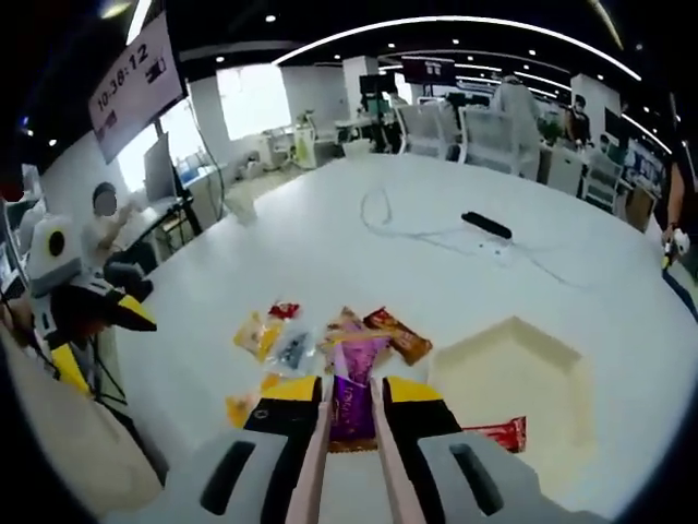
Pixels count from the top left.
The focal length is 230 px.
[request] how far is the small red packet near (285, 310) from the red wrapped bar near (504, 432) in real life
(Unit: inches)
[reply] 11.7 inches
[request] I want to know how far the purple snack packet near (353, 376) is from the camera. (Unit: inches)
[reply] 5.0 inches
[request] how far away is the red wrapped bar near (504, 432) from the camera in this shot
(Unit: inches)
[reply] 5.5 inches
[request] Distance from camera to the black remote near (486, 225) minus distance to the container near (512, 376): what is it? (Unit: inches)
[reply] 8.4 inches
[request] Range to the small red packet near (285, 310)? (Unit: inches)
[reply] 11.8 inches
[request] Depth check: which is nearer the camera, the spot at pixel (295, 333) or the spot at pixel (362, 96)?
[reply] the spot at pixel (295, 333)
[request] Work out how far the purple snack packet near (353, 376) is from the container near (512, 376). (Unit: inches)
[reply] 7.6 inches
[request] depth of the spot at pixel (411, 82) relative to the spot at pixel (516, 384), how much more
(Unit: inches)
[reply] 68.1 inches
